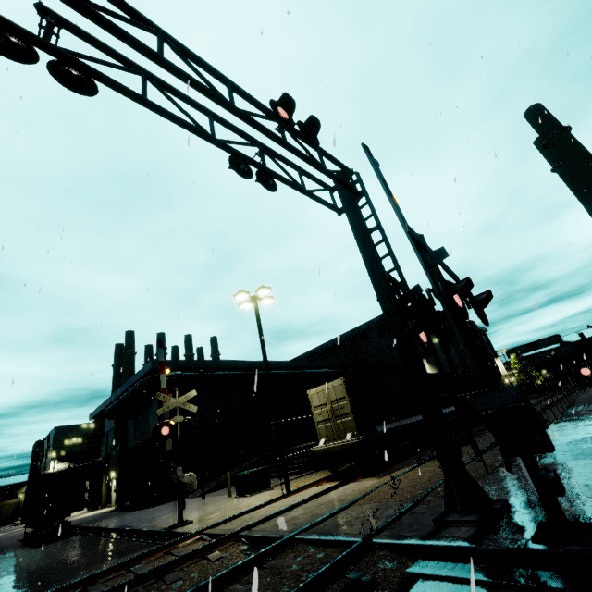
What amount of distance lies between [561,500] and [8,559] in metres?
24.2

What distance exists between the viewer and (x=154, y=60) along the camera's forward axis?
473 centimetres

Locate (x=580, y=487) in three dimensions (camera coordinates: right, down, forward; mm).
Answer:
(5424, 3642, 5645)

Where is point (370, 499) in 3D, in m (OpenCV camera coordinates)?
(2.10, 5.75, 8.34)

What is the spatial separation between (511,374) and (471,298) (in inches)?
3086

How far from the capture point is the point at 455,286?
4.78 meters

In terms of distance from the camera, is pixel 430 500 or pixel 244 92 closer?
pixel 244 92

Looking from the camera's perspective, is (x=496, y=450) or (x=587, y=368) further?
(x=496, y=450)

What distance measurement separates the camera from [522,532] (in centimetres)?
444

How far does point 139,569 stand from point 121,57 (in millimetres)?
11633

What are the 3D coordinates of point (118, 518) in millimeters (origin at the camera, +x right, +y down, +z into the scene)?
(-11342, 14244, 18953)

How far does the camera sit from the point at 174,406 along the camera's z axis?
13.0 meters

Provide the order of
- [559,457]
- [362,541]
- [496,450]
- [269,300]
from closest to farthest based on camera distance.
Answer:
[362,541] < [559,457] < [496,450] < [269,300]

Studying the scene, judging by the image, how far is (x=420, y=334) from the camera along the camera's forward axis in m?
6.07

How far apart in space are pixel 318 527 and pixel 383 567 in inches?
108

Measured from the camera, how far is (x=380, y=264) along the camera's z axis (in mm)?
7711

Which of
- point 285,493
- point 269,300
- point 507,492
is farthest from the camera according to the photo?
point 269,300

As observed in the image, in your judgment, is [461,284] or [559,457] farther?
[559,457]

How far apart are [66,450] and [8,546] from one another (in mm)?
48715

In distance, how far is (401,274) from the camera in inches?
308

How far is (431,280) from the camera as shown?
5.31 metres

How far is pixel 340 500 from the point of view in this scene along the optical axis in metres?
9.19

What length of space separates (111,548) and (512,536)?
14389 mm
